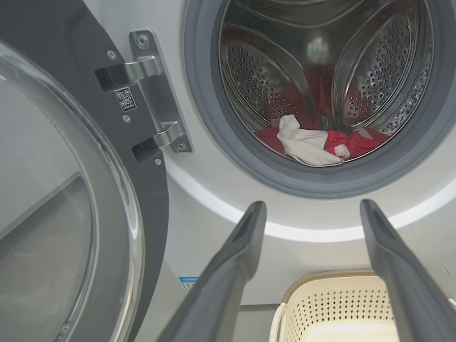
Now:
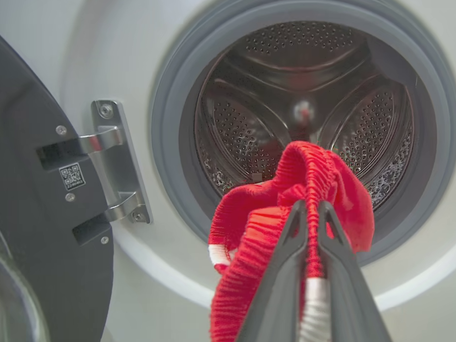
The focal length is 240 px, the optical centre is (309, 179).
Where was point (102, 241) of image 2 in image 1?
[157, 162]
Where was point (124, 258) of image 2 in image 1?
[172, 183]
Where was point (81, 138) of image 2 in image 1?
[127, 64]
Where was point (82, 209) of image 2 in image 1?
[137, 130]
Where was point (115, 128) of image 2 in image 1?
[153, 57]
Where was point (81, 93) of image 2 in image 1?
[119, 25]
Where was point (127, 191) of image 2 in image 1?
[168, 121]
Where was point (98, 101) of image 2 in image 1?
[134, 32]
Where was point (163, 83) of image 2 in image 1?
[192, 8]
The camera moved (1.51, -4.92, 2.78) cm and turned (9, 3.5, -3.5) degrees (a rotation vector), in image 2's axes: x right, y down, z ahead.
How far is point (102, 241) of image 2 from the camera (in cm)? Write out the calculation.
Match in image 1: (157, 162)
Lens distortion: too large to triangulate
Estimated depth ~ 22.5 cm
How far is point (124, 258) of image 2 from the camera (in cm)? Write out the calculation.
Match in image 1: (172, 183)
Lens distortion: too large to triangulate
Estimated depth ~ 29.7 cm
